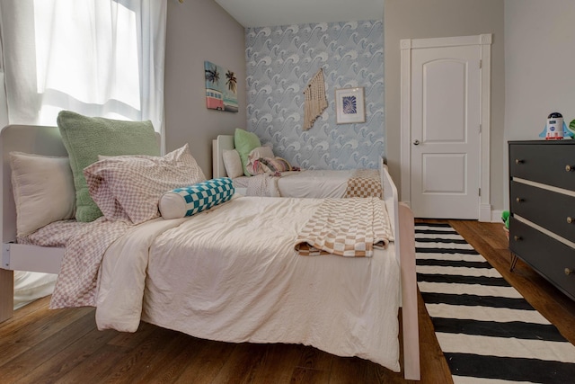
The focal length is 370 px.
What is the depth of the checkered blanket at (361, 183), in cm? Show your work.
Endpoints: (345, 189), (382, 189)
Physical size ≈ 33.0 cm
Apparent size = 382 - 345 = 37 px
Depth = focal length · physical size / apparent size = 370 · 33.0 / 37 = 330.0 cm
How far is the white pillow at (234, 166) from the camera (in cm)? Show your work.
Endpoints: (228, 149), (236, 178)
Physical size ≈ 30.5 cm
Apparent size = √((236 - 228)² + (178 - 149)²) = 30 px
Depth = focal length · physical size / apparent size = 370 · 30.5 / 30 = 376.2 cm
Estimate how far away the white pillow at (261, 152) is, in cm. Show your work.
Endpoints: (248, 157), (273, 153)
Physical size ≈ 28.9 cm
Apparent size = √((273 - 248)² + (157 - 153)²) = 25 px
Depth = focal length · physical size / apparent size = 370 · 28.9 / 25 = 427.7 cm
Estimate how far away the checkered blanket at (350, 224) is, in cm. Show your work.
Endpoints: (296, 238), (393, 238)
Physical size ≈ 38.6 cm
Apparent size = 393 - 296 = 97 px
Depth = focal length · physical size / apparent size = 370 · 38.6 / 97 = 147.2 cm
